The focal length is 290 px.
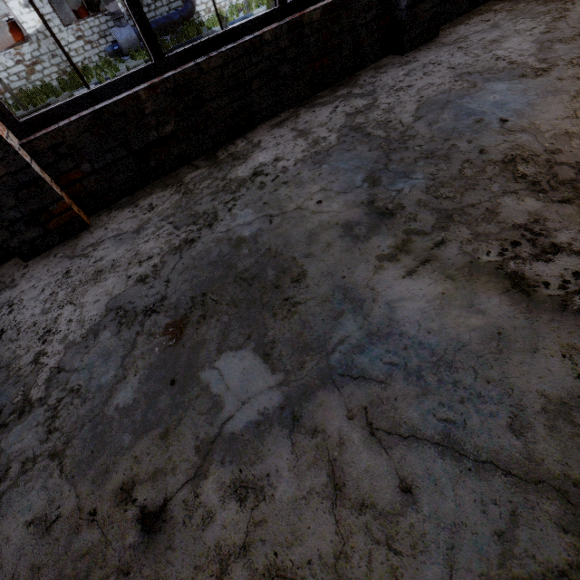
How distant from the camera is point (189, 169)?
9.45 ft

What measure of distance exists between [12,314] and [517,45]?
507cm

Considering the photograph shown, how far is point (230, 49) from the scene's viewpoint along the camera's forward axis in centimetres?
261

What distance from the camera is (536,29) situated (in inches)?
119

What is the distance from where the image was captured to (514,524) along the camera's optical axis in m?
0.88

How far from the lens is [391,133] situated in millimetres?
2420

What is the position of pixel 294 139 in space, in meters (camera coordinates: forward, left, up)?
(2.76, -0.04, 1.44)

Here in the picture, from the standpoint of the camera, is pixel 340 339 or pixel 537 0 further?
pixel 537 0

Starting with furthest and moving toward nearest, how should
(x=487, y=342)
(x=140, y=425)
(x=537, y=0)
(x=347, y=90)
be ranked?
1. (x=537, y=0)
2. (x=347, y=90)
3. (x=140, y=425)
4. (x=487, y=342)

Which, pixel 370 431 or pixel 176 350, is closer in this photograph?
pixel 370 431

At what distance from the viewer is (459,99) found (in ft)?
8.24

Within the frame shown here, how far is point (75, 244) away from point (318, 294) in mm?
2237

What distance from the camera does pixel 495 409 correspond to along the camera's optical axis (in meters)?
1.07

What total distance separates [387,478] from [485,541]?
0.99 ft

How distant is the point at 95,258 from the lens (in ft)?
7.50

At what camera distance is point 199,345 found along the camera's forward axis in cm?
155

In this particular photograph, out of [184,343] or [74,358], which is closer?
[184,343]

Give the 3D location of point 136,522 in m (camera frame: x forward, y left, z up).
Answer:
(1.11, 0.59, -0.89)

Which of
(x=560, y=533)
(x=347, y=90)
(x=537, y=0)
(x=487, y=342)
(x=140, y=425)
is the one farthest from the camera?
(x=537, y=0)

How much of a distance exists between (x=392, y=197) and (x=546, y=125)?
122 cm

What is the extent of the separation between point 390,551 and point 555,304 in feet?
3.87

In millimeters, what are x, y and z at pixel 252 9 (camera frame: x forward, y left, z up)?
(14820, 1922, 14334)

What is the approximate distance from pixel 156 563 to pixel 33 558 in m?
0.53
